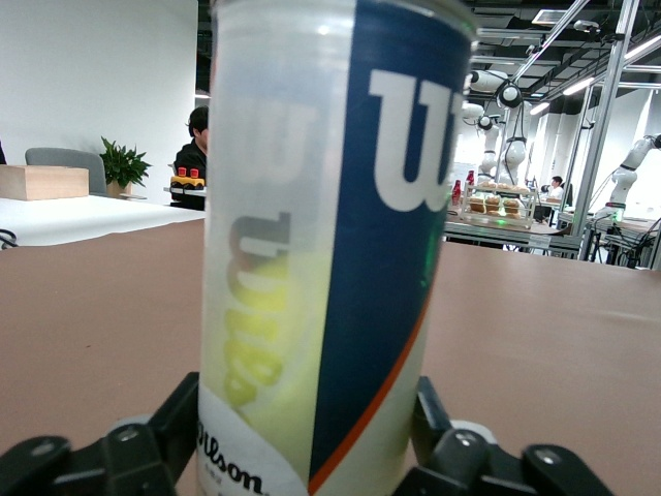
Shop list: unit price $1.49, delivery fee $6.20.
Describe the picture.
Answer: A black gripper is around a clear Wilson tennis ball can above a brown surface, with people, a potted plant and white robot arms in the background.
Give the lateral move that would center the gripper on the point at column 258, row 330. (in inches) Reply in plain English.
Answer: Roughly 0.3 inches left for the point at column 258, row 330.
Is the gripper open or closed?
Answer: Open, around the can
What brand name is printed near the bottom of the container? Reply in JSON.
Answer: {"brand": "Wilson"}
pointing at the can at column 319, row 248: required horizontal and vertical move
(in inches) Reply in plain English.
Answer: It needs 0.3 inches right and 2.7 inches up.
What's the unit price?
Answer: The unit price is $1.49.
